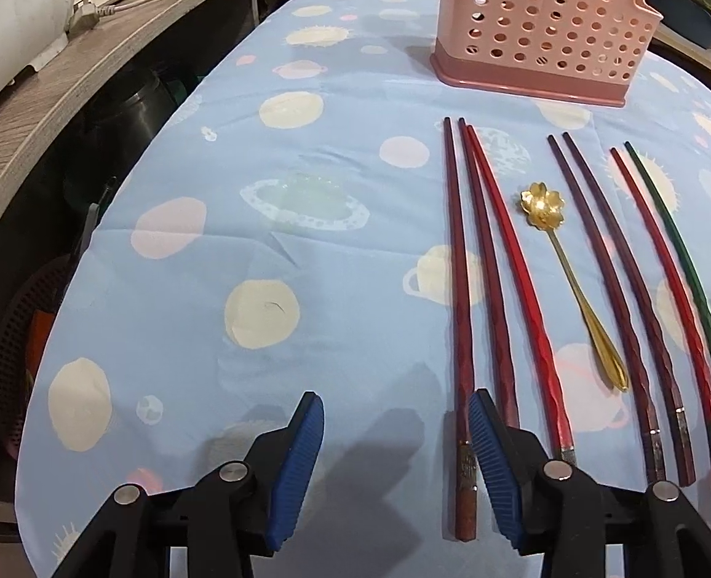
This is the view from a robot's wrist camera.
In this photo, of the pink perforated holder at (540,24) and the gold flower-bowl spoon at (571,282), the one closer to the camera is the gold flower-bowl spoon.
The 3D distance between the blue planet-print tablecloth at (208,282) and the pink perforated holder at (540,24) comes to 279 mm.
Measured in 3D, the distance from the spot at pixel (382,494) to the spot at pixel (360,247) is 112 mm.
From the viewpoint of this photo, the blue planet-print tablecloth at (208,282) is 175 mm away.
